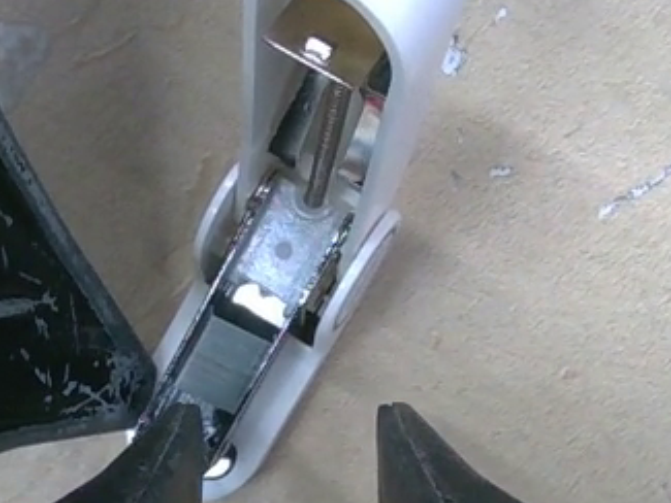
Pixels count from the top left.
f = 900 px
Input: closest to cam between point (40, 310) and point (153, 180)? Reply in plain English.
Output: Point (40, 310).
Input: camera to point (17, 351) distance pls
Reply in plain English.
Output: I'd say 133 mm.
Input: What depth would a depth sensor at the camera report for point (58, 460)? Reply in plain English.
Output: 174 mm.
Input: What's the distance from my viewpoint to point (405, 347)? Reply in plain English.
Output: 167 mm or so.
Input: dist point (153, 180) to point (17, 351)? Reply in plain English.
Output: Around 51 mm.
Input: What's the camera's distance to point (366, 425)? Reply in plain English.
Output: 167 mm.
Input: the depth at point (603, 71)? Reply in plain English.
Output: I'd estimate 165 mm.
